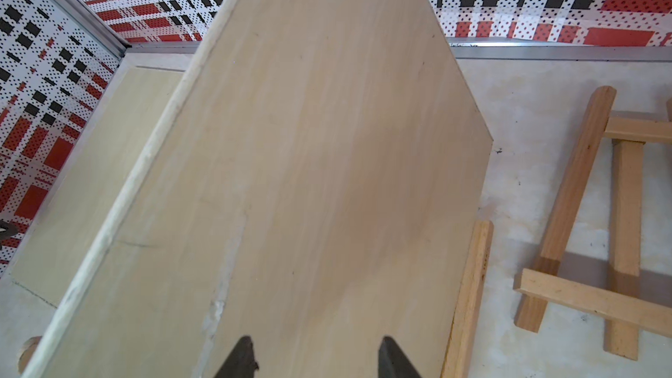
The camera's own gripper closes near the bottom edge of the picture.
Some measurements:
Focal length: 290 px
gripper axis vs the plywood board located at (x=320, y=136): inside 2 centimeters? True or false?
Answer: false
can u tell if the small wooden easel located at (x=623, y=222) is left or right of gripper
Answer: right
Fingertips to the wooden ledge strip located at (x=467, y=318): how far in centimetres? Roughly is fine.
Answer: 26 centimeters
How much further along its pointing direction must the tool tip go to reach the level of the plywood board located at (x=320, y=136) in centimetres? Roughly is fine.
Answer: 9 centimeters
